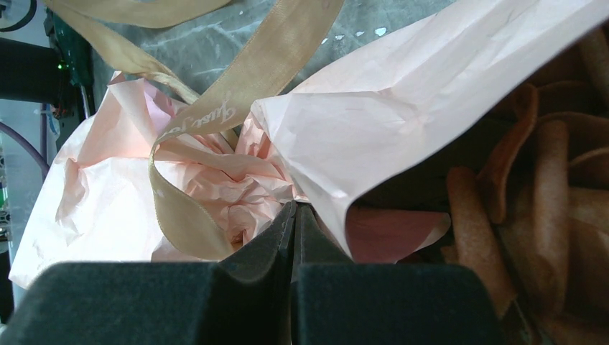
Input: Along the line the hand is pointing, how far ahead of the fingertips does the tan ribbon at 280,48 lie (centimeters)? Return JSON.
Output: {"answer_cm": 4.7}
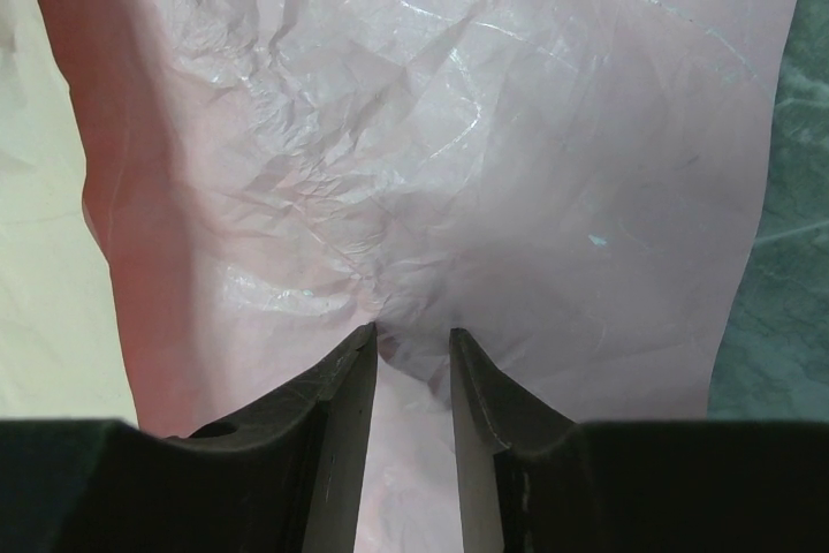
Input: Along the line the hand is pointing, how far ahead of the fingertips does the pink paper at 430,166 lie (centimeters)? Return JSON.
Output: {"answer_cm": 2.0}
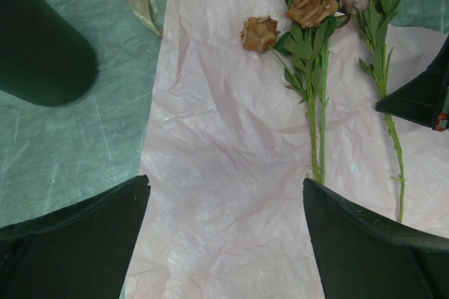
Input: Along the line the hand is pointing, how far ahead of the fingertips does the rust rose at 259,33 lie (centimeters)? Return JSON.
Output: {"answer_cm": 23.7}
